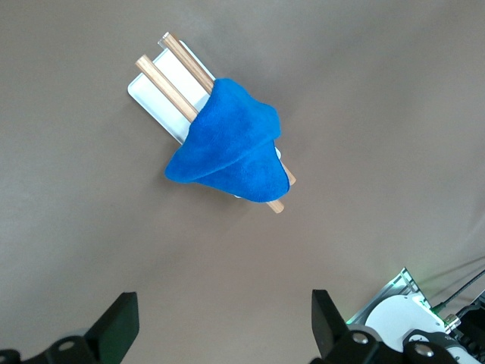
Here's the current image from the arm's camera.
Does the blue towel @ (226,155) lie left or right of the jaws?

left

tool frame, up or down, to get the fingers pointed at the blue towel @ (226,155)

up

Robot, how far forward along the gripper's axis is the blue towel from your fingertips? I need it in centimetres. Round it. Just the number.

17

